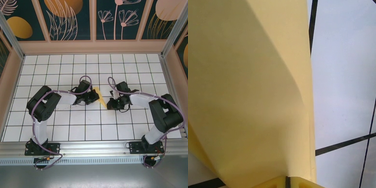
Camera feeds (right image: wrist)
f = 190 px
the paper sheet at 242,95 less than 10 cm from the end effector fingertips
Yes.
